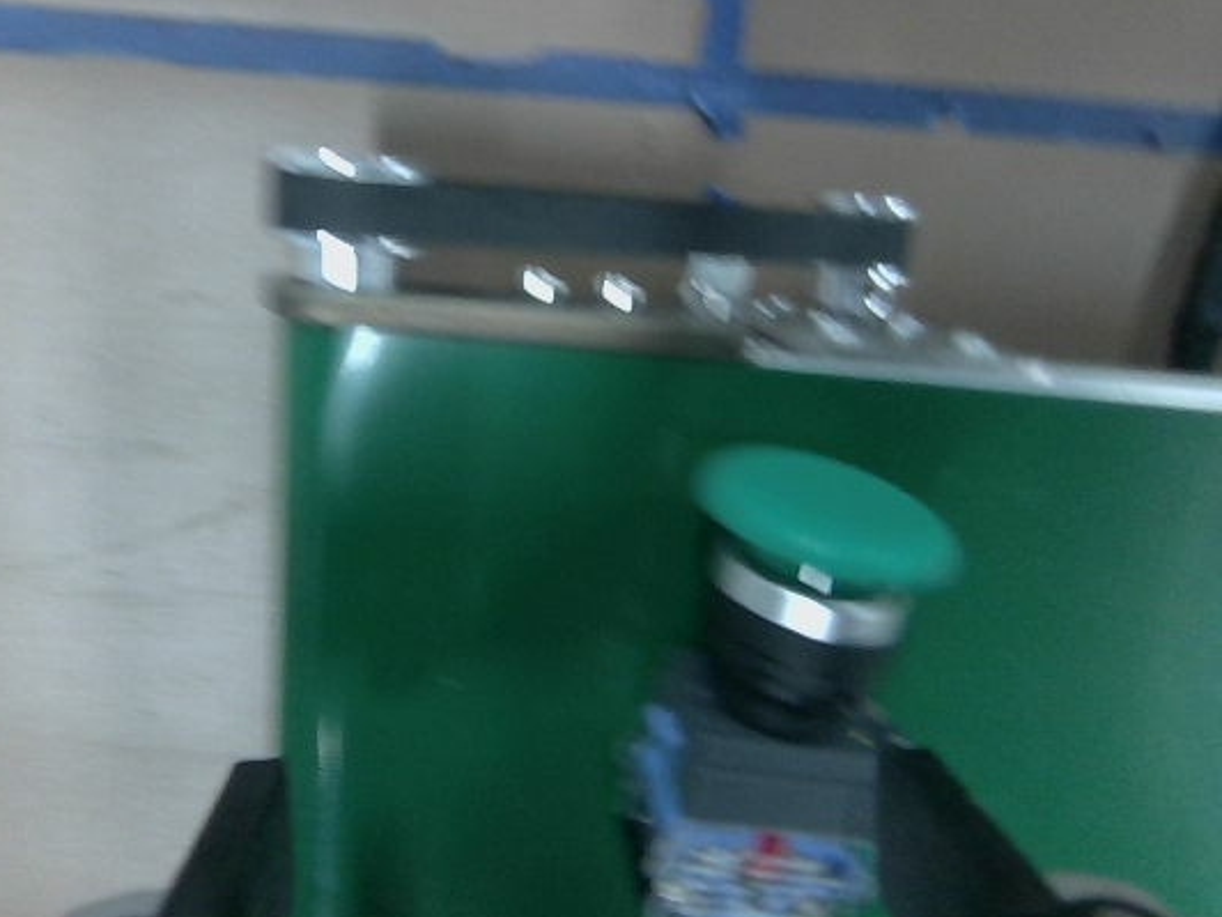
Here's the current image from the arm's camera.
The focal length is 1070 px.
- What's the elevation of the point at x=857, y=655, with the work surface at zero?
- Approx. 3.7 inches.
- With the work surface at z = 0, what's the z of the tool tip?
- Approx. 4.2 inches.
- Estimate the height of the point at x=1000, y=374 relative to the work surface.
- Approx. 2.8 inches.
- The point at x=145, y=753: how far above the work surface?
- Approx. 0.0 inches.
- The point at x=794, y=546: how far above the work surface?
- Approx. 3.5 inches.
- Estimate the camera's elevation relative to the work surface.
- Approx. 9.8 inches.
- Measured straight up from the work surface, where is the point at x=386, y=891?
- Approx. 2.9 inches.
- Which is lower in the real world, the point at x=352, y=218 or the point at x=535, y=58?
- The point at x=535, y=58.
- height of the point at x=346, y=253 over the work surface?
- Approx. 2.8 inches.
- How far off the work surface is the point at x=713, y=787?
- Approx. 3.6 inches.
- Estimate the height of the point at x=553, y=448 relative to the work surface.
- Approx. 2.9 inches.
